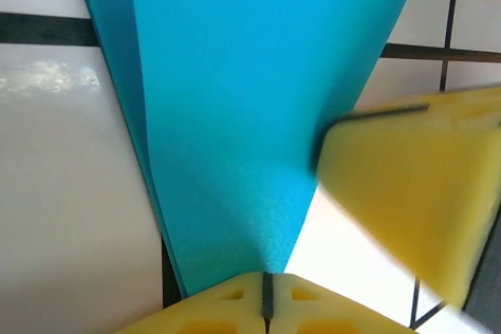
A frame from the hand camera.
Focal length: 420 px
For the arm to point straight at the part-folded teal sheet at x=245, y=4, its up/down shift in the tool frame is 0.06 meters up.
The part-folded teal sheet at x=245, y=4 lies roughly 0.06 meters from the fingertips.
